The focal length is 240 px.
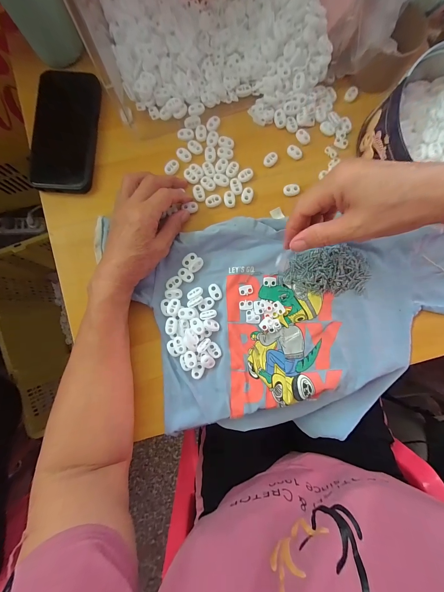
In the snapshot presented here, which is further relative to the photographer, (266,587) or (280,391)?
(280,391)

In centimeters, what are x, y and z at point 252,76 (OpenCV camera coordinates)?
(4.1, -29.3, 31.5)

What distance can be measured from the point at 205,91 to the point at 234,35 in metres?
0.082

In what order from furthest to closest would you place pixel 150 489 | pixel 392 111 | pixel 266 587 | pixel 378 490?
pixel 150 489 → pixel 392 111 → pixel 378 490 → pixel 266 587

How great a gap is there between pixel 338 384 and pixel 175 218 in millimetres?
303

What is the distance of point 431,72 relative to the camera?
1.066ft

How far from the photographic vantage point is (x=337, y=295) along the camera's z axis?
0.322 metres

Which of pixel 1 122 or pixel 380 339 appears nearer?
pixel 380 339

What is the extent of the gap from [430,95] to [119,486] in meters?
0.614

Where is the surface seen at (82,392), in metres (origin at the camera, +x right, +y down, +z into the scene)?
(-0.157, 0.109, 0.268)

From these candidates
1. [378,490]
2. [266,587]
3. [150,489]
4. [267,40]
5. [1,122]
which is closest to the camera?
[266,587]

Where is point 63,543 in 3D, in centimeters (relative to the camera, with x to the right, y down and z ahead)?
(-12.6, 19.7, 18.8)

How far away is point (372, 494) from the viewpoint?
205 millimetres

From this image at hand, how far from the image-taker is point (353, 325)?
1.035 ft

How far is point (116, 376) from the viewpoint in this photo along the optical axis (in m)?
0.280

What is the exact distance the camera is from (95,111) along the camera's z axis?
321 mm

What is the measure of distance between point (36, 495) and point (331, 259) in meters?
0.418

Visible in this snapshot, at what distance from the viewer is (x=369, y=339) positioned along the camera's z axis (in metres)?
0.314

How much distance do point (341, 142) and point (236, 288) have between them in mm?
256

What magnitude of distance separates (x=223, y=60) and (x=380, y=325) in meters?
0.417

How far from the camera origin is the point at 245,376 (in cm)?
31.1

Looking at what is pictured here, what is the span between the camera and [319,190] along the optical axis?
203 mm
